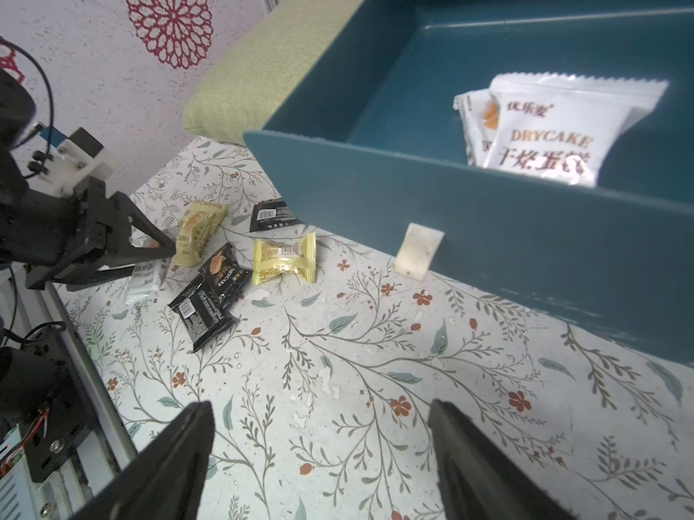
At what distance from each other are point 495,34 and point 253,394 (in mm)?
345

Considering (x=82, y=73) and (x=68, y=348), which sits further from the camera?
(x=82, y=73)

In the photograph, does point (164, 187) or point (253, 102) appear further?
point (164, 187)

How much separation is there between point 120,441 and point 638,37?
1.657 feet

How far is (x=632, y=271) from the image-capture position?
91 mm

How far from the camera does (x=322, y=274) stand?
33.9 centimetres

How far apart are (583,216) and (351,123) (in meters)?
0.160

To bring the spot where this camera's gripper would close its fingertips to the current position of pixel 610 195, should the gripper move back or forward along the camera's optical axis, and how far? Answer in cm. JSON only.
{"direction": "back", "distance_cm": 2.0}

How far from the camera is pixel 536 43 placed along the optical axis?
20.1 centimetres

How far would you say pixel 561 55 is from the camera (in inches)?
7.49

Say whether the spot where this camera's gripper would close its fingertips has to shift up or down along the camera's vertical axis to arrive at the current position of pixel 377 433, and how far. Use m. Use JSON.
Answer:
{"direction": "down", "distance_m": 0.084}

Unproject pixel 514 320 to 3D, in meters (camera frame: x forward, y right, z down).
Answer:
(0.270, 0.144, 0.049)

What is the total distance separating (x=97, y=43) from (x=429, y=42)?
1.954 ft

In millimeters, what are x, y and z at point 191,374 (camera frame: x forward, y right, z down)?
(305, -171, 117)

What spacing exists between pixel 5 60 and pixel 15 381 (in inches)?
18.00

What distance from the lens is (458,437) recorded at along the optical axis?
0.084 meters

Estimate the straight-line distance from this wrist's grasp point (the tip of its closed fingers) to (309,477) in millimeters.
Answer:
183

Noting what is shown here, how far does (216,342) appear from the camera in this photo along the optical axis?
32.0 centimetres

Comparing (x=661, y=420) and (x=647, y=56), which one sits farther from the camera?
(x=661, y=420)

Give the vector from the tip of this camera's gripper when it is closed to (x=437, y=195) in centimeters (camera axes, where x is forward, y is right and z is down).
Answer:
(1.0, 4.0, -7.0)

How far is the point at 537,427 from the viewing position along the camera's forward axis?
0.746ft

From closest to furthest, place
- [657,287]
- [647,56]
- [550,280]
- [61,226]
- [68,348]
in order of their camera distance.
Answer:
[657,287]
[550,280]
[647,56]
[61,226]
[68,348]

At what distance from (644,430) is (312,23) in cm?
49.8

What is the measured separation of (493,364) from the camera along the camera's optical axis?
0.255 m

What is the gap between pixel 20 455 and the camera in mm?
292

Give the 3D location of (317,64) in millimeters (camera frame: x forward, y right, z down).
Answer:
(162, -18, -103)

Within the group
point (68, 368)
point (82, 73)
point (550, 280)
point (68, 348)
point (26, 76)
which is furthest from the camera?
point (82, 73)
